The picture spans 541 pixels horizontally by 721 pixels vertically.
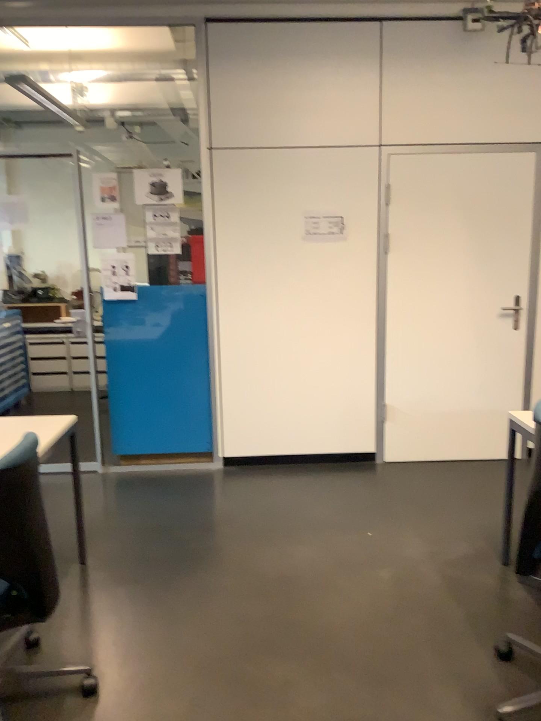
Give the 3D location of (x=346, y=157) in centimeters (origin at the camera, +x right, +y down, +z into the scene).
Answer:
(47, -126, 377)

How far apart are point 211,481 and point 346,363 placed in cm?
118

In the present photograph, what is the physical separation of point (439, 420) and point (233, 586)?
2.07 metres

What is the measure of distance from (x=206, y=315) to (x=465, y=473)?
199 cm

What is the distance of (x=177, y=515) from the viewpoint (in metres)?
3.35

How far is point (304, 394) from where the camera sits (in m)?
4.05

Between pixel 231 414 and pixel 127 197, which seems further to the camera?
pixel 231 414

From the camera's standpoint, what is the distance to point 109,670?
2139 millimetres

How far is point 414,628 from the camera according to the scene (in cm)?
233

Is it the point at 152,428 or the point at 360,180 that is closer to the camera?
the point at 360,180

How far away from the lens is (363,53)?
3.65 metres

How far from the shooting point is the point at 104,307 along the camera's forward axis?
3920mm

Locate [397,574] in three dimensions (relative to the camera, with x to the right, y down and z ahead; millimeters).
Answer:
(567, 976, 2705)

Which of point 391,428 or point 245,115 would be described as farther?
point 391,428

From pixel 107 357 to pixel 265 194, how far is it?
58.7 inches

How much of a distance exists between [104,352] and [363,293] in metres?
1.76

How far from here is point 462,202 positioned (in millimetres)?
3854

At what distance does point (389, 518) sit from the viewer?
3.27 metres

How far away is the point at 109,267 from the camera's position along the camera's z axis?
12.7 ft

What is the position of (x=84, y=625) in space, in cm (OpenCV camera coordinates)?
(-74, 106, 238)

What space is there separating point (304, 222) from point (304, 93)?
778 millimetres

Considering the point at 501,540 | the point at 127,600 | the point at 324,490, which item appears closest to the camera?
the point at 127,600

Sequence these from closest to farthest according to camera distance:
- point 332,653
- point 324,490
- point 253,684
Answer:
point 253,684
point 332,653
point 324,490
